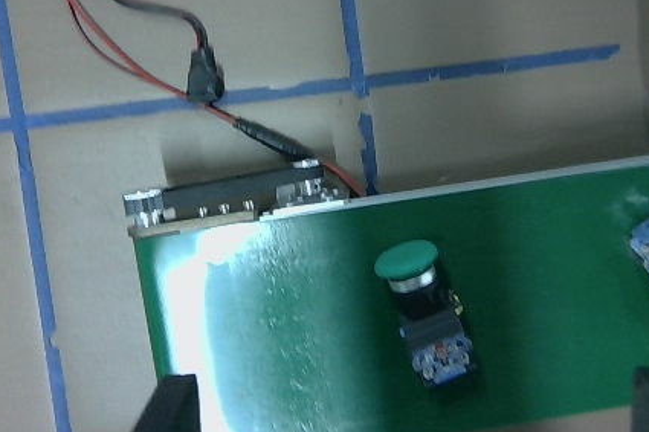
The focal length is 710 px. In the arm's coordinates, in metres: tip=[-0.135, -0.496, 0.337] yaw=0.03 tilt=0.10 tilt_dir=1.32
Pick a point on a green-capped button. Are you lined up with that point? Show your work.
Green-capped button: pixel (410, 258)
Where the gripper would land: (367, 220)
Offset right in the image ≈ 0.025 m
Offset up in the image ≈ -0.024 m
Image right, in the arm's axes = (cos(yaw), sin(yaw)) = (cos(0.03), sin(0.03)) = (1.000, 0.030)
Image up, in the arm's axes = (-sin(yaw), cos(yaw)) = (-0.030, 1.000)
Move = offset right * image right + offset up * image up = 0.025 * (1.000, 0.030) + (-0.024) * (-0.030, 1.000) = (0.026, -0.023) m
Target = tip + move = (-0.135, -0.496) + (0.026, -0.023) = (-0.109, -0.519) m
Length of the move = sqrt(0.026^2 + (-0.023)^2) = 0.035 m
Lined up (within 0.02 m)? 0.035 >= 0.02, so no
